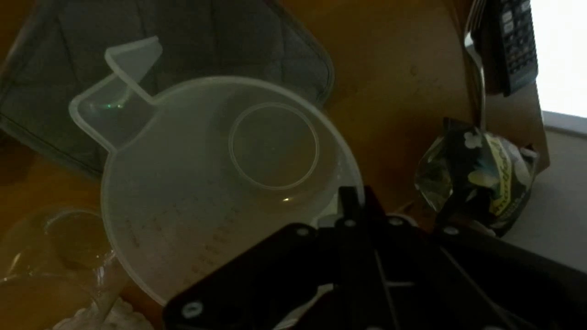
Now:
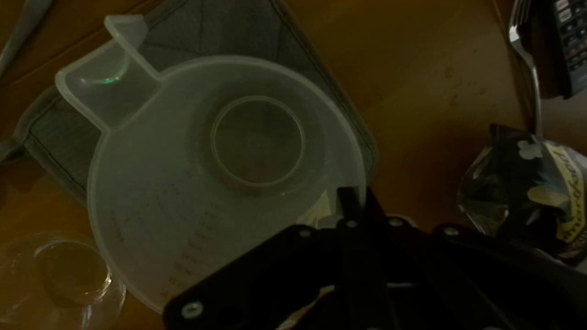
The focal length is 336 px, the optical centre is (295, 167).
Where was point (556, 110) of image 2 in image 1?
[498, 104]
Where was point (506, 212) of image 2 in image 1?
[451, 191]
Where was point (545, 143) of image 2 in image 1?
[486, 134]
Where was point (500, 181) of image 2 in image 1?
[448, 165]
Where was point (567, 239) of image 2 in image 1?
[496, 213]
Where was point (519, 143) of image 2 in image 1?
[465, 134]
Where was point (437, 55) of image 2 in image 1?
[404, 55]
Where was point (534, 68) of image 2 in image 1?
[481, 68]
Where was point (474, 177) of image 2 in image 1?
[428, 161]
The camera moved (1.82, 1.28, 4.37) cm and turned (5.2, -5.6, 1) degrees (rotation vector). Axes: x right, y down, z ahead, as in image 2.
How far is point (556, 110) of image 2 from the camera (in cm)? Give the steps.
In image 1: (498, 104)
Lens distortion: small
Corrected for the turn = (498, 104) rotated by (-5.2, 5.6, -1) degrees = (542, 128)
Shift in y = 128 - 110 = 18 px
Pixels from centre = 128 - 167 = -39 px
Depth = (focal length · move down - pixels from centre · move ahead) / shift = (336 · 1.28 - (-39) · 4.37) / 18 = (430.08 - (-170.43)) / 18 = 600.51 / 18 = 33.4 cm
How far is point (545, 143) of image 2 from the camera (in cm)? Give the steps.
In image 1: (486, 134)
Lens distortion: small
Corrected for the turn = (486, 134) rotated by (-5.2, 5.6, -1) degrees = (531, 160)
Shift in y = 160 - 143 = 17 px
Pixels from centre = 160 - 167 = -7 px
Depth = (focal length · move down - pixels from centre · move ahead) / shift = (336 · 1.28 - (-7) · 4.37) / 17 = (430.08 - (-30.59)) / 17 = 460.67 / 17 = 27.1 cm
